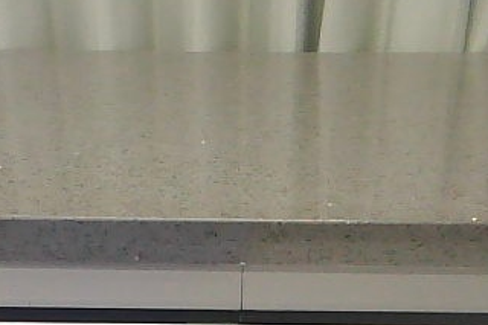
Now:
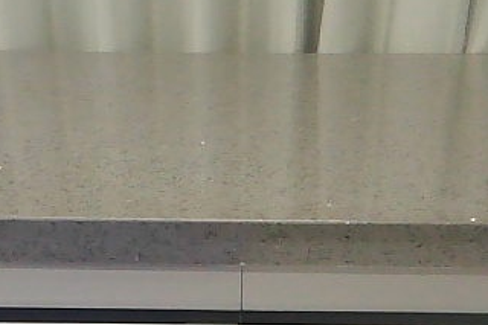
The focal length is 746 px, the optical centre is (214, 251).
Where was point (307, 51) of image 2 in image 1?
[307, 50]
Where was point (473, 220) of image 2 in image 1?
[474, 220]
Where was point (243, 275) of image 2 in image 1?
[243, 274]
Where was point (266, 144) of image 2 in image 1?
[266, 143]
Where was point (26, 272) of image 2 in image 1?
[26, 271]
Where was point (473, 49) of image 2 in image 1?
[474, 48]
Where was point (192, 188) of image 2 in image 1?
[193, 187]
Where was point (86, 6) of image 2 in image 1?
[86, 5]
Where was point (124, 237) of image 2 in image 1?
[124, 236]
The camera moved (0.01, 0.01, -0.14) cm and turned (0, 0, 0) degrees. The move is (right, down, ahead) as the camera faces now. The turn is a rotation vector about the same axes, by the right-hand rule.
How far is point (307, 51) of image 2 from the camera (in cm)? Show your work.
Match in image 1: (307, 50)
Lens distortion: small
Corrected for the turn = (307, 50) rotated by (0, 0, 0) degrees = (307, 50)
Disparity in y = 50 − 51 = -1 px, too small to triangulate
Depth by eye ≈ 117.9 cm
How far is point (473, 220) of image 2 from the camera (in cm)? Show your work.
Match in image 1: (474, 220)
Lens distortion: small
Corrected for the turn = (474, 220) rotated by (0, 0, 0) degrees = (474, 220)
Disparity in x = 474 − 473 = 1 px, too small to triangulate
Depth by eye ≈ 57.5 cm
